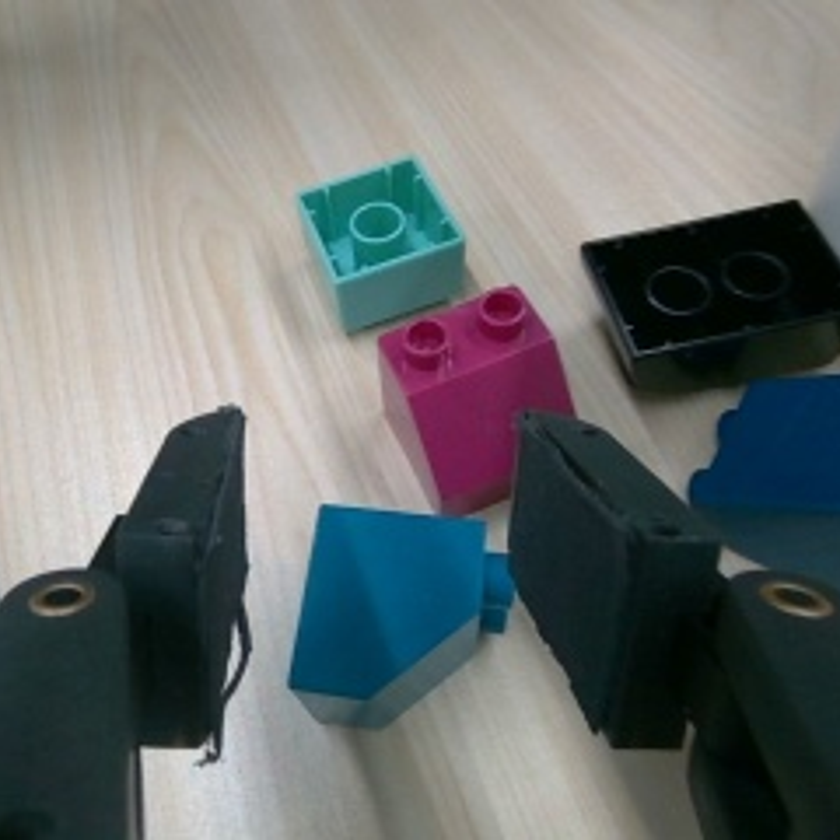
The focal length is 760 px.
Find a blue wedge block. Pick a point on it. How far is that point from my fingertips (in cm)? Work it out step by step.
Where the fingertips would meet: pixel (373, 464), depth ≈ 11.2 cm
Blue wedge block: pixel (383, 614), depth ≈ 12.2 cm
Ahead = object depth − fingertip depth = 12.2 − 11.2 = 1.0 cm
Right of the fingertips ≈ 0.2 cm
Down from the fingertips ≈ 2.5 cm
Straight-line distance = √(ahead² + right² + down²) = √(1.0² + 0.2² + 2.5²) = 2.7 cm
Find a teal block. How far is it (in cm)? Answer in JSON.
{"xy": [383, 239], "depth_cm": 17.5}
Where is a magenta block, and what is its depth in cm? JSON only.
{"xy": [470, 393], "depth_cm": 14.7}
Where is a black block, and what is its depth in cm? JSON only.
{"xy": [729, 288], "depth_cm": 15.6}
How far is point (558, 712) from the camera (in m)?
0.14
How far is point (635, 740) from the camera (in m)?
0.07
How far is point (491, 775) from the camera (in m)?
0.14
